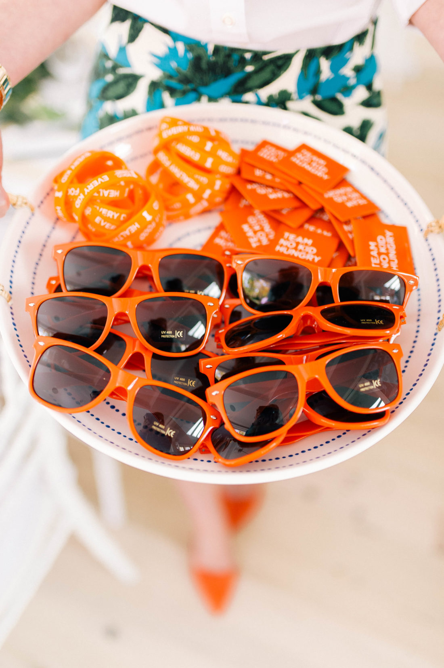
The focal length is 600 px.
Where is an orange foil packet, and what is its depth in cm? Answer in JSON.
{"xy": [344, 201], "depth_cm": 50.7}
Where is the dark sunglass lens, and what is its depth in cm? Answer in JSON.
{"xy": [337, 410], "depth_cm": 42.8}
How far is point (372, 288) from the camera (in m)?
0.463
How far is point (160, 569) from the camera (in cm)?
64.5
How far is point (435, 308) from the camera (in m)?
0.463
